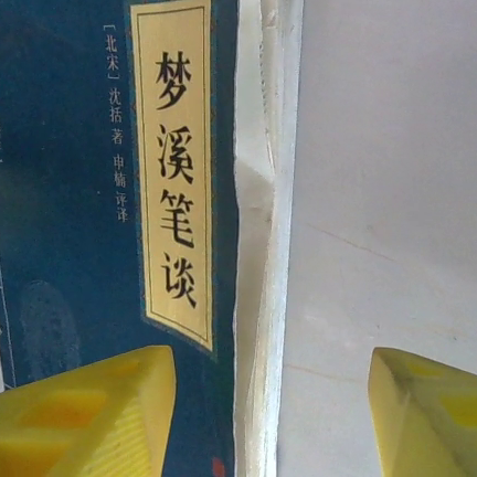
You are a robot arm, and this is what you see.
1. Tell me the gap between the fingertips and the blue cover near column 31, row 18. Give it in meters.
Around 0.130 m, I'd say.
